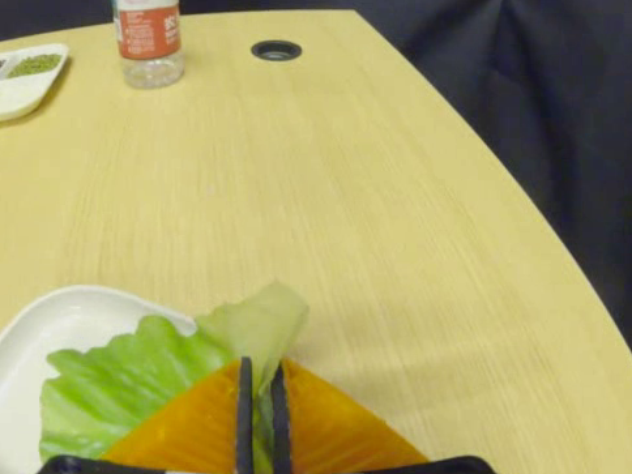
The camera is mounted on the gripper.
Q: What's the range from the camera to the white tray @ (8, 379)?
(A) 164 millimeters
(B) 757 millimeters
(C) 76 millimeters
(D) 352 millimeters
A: (A)
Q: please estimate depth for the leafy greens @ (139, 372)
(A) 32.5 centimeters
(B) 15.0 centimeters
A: (B)
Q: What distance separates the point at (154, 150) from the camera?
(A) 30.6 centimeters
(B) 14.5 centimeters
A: (A)
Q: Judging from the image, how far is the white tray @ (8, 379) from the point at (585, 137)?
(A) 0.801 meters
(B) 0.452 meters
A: (A)
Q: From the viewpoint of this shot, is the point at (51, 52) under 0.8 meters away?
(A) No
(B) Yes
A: (B)
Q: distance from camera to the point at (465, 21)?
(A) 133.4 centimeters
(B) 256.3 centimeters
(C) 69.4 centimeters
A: (C)
